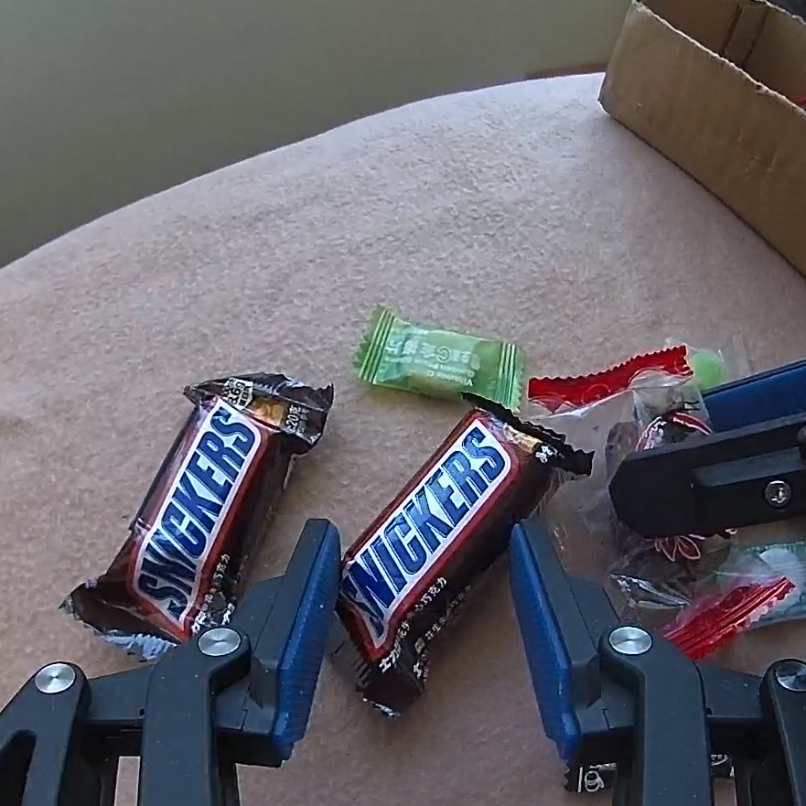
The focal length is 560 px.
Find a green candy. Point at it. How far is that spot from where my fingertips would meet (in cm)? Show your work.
Where the fingertips would meet: pixel (425, 536), depth ≈ 13.1 cm
Green candy: pixel (436, 362), depth ≈ 15.2 cm
Forward = object depth - fingertip depth = 15.2 - 13.1 = 2.1 cm
Right of the fingertips ≈ 0.3 cm
Down from the fingertips ≈ -4.2 cm
Straight-line distance = √(forward² + right² + down²) = √(2.1² + 0.3² + (-4.2)²) = 4.7 cm
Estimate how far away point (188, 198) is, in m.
0.189
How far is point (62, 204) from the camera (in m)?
0.494
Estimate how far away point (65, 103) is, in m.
0.411
